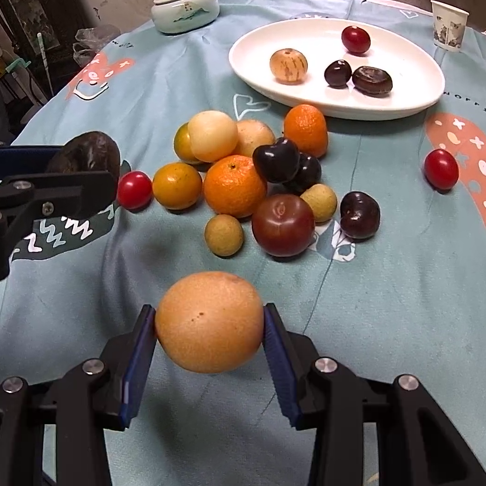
Question: If I flick the plate at (417, 77) sideways toward whichever left-or-right border of the image is closest, does it go left or right?
Answer: Right

Question: Were both items moved onto the same ray from the camera without changing their distances, which would be the occluded one, the red tomato at (135, 186) or the round tan fruit at (210, 314)?
Answer: The red tomato

Question: If y counts upward from the bottom of the image, does max(y of the red tomato at (135, 186), y of the round tan fruit at (210, 314)) equal the y of the red tomato at (135, 186)?
Answer: Yes

Question: If the red tomato at (135, 186) were shoved to the left across the picture, would it head toward the edge or the middle?
Answer: The edge

Question: Trimming the picture from its right side, which would disappear sooner: the round tan fruit at (210, 314) or the red tomato at (135, 186)?
Answer: The round tan fruit

